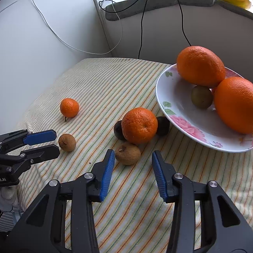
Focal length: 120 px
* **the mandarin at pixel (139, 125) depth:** 11cm
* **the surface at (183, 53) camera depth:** 12cm
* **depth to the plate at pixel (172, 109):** 13cm
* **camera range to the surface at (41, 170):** 15cm
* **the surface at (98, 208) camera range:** 11cm
